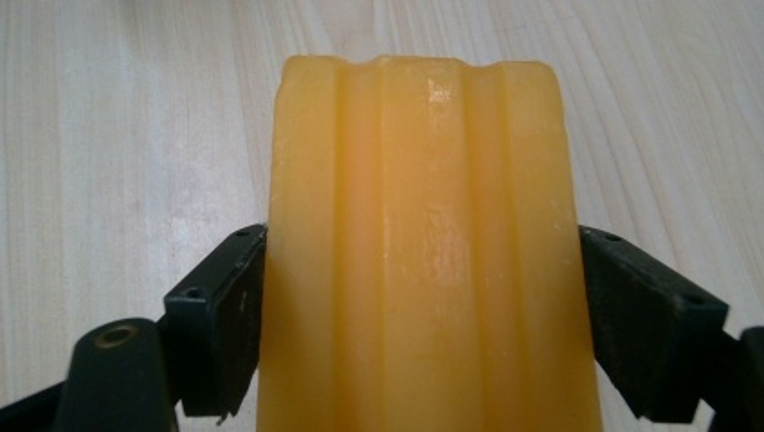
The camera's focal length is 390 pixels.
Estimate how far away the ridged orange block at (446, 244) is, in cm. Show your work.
True size ≈ 6.6 cm
Edges: (269, 244), (579, 244)
Size in the image = 579 − 269 = 310 px
Depth = focal length × true size ÷ size in the image = 390 × 6.6 ÷ 310 = 8.3 cm
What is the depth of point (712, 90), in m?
0.201
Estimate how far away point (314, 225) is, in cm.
8.3
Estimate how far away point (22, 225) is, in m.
0.167
